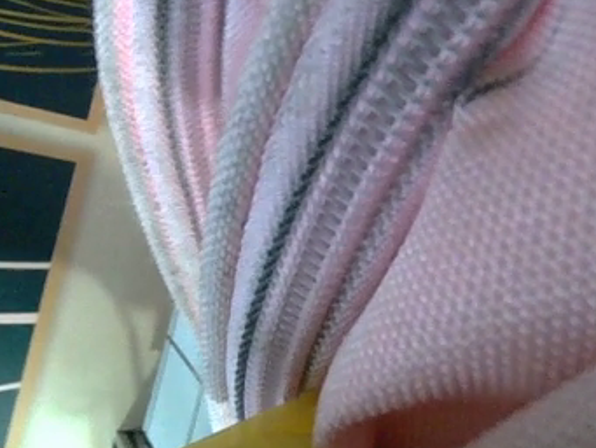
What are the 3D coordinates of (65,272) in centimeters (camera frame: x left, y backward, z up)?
(23.4, -71.9, -4.7)

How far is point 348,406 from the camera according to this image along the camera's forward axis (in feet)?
0.244

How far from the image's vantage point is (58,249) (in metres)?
0.711

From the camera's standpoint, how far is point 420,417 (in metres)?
0.072

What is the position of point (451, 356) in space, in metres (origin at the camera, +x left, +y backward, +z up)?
(-0.015, -0.067, -0.013)

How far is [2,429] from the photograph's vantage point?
2.404 ft

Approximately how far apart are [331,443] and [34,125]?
0.660 meters

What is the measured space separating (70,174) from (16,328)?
6.40 inches

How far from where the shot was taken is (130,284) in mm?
751

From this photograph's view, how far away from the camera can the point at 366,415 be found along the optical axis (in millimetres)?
73

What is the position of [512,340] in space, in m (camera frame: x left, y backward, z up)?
(-0.020, -0.063, -0.011)

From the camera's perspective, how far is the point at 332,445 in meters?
0.074

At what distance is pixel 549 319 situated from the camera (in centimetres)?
6.1

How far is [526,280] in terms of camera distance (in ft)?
0.207
